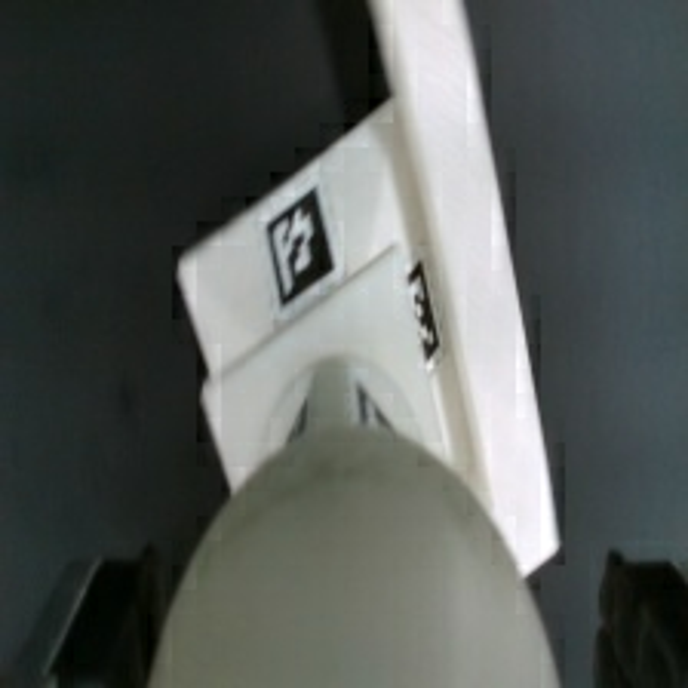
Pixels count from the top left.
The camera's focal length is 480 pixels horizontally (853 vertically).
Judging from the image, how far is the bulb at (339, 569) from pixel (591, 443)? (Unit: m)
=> Close to 0.180 m.
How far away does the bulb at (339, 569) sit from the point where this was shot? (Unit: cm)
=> The depth is 5.7 cm.
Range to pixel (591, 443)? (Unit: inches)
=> The camera is 8.1 in from pixel (591, 443).
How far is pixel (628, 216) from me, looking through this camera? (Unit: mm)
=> 191 mm from the camera.
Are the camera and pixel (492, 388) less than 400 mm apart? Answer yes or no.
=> Yes
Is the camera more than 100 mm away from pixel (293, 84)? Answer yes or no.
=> Yes
